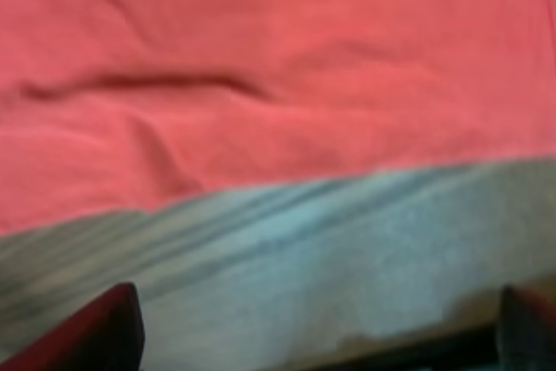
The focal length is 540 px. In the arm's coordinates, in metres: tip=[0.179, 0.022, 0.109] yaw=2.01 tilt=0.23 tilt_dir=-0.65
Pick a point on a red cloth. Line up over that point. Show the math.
Red cloth: at (155, 10)
Spot straight below the gripper: (402, 43)
Error right in the picture ≈ -0.100 m
Error up in the picture ≈ 0.004 m
Picture right, in the arm's axes = (cos(yaw), sin(yaw)) = (cos(2.01), sin(2.01)) = (-0.425, 0.905)
Picture up, in the arm's axes = (-sin(yaw), cos(yaw)) = (-0.905, -0.425)
Move = error right · picture right + error up · picture up = -0.100 · (-0.425, 0.905) + 0.004 · (-0.905, -0.425) = (0.039, -0.092) m
Target = tip + move = (0.179, 0.022) + (0.039, -0.092) = (0.218, -0.070) m
Distance to move = √(0.039² + (-0.092)²) = 0.100 m
Lined up before the move (within 0.02 m)? 0.100 ≥ 0.02, so no
